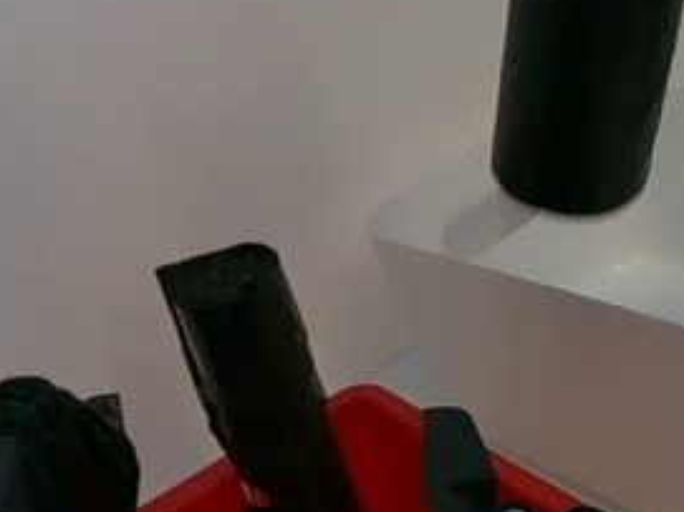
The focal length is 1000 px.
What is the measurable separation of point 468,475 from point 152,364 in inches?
14.16

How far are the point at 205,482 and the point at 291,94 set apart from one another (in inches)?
8.21

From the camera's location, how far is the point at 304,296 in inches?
22.25

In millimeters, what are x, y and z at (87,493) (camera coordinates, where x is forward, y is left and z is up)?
(350, 89, -83)

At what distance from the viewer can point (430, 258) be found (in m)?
0.466

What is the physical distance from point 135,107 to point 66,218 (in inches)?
2.50

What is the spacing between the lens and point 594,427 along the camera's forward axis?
43.8 centimetres

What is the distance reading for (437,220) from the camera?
1.819 ft

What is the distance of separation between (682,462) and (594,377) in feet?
0.140

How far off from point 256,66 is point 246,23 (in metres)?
0.023

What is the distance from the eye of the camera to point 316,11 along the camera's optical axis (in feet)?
1.718

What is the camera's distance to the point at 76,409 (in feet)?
1.148

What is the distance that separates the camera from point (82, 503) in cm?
34.9

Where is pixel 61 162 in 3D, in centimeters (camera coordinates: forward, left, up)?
(46.0, 13.3, 4.4)

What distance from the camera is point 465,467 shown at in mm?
181

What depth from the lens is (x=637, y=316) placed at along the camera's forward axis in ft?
1.253

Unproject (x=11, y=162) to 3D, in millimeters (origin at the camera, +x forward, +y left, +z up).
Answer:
(445, 153, 42)

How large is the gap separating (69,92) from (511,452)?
0.881ft
